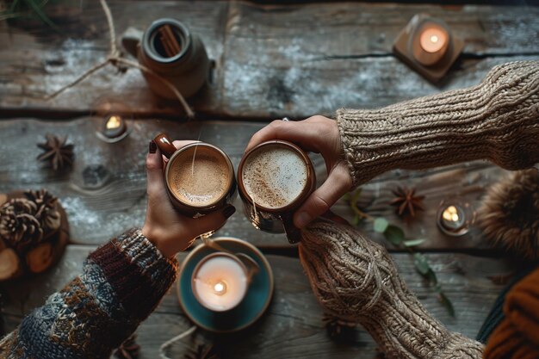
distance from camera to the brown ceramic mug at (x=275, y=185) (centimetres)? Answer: Roughly 92.9 cm
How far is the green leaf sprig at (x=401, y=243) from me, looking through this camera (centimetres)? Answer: Roughly 111.9 cm
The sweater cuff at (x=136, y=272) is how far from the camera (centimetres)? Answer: Roughly 93.0 cm
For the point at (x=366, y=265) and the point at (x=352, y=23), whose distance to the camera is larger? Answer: The point at (x=352, y=23)
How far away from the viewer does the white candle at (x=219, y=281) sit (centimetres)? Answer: Roughly 106.2 cm
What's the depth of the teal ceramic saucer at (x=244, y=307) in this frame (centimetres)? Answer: Roughly 108.9 cm
